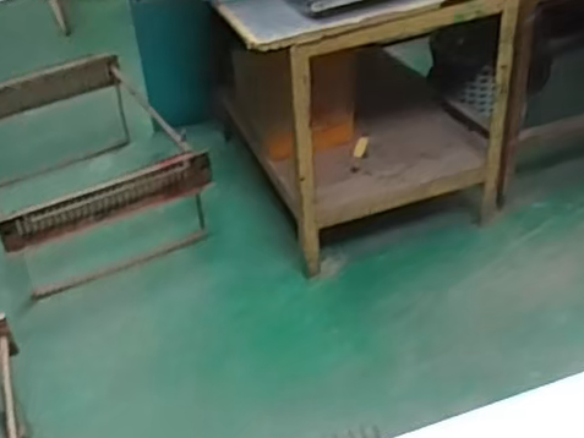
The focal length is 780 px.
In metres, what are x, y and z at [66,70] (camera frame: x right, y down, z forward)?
(-0.504, -0.333, 1.744)

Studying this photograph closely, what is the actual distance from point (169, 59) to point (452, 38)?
2.065 ft

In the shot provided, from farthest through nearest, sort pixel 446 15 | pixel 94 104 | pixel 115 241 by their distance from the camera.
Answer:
pixel 94 104
pixel 115 241
pixel 446 15

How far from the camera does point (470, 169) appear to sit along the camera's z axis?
1.434 metres

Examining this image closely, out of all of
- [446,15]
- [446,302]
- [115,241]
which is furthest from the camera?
[115,241]

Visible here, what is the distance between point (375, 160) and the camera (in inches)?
58.44

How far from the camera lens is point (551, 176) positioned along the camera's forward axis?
156.2 centimetres

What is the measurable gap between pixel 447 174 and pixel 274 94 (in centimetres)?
34.2

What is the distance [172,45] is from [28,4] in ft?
3.691

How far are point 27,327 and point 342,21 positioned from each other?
0.797 m

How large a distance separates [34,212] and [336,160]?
1.789ft

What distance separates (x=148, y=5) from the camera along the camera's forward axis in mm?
1638

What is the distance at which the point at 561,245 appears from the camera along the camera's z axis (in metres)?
1.516

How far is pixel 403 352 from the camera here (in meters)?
1.317

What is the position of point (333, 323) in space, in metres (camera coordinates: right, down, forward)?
(0.068, 0.172, 1.290)

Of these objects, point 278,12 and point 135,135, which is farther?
point 135,135

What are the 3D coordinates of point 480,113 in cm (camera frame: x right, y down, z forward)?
(38.7, -21.7, 161.7)

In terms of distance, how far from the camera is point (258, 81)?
144.5 centimetres

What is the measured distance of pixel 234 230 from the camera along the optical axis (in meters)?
1.533

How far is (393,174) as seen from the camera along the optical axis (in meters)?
1.421

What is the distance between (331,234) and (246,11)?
0.420 metres

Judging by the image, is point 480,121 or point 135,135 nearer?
point 480,121
